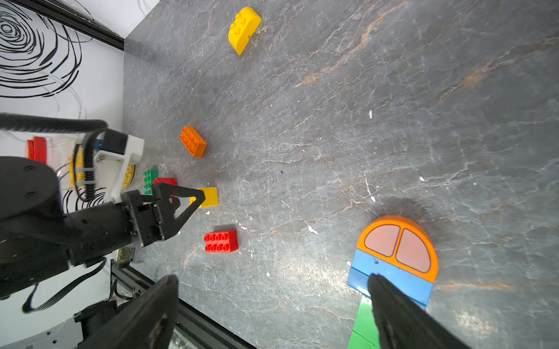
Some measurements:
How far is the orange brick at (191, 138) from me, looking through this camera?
15.4 inches

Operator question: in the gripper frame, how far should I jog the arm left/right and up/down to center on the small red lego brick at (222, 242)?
3.6 inches to the left / 6.3 inches down

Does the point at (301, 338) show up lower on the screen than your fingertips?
yes

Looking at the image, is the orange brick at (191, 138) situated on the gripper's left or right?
left

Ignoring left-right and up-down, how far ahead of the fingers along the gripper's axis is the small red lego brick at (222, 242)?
7.4 inches

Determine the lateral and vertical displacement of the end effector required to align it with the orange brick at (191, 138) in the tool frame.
6.7 inches to the left / 1.1 inches down

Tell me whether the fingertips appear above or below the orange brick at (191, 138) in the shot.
below

